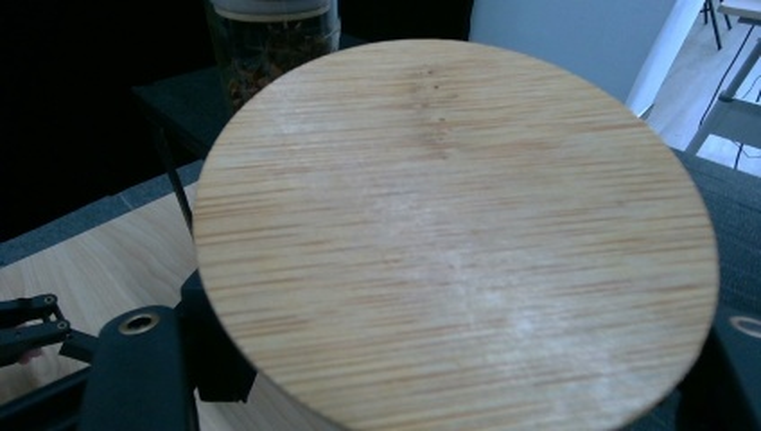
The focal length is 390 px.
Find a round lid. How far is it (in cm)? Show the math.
Position in the image: (453, 234)
Edges: (194, 234), (711, 234)
Span in pixels = 711 − 194 = 517 px
Physical span ≈ 9.0 cm
Depth = focal length × physical span / span in pixels = 390 × 9.0 / 517 = 6.8 cm
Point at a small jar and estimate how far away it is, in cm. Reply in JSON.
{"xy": [270, 33], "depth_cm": 18.0}
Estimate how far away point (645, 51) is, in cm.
136.2
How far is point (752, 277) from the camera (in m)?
0.156
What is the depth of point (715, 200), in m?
0.194
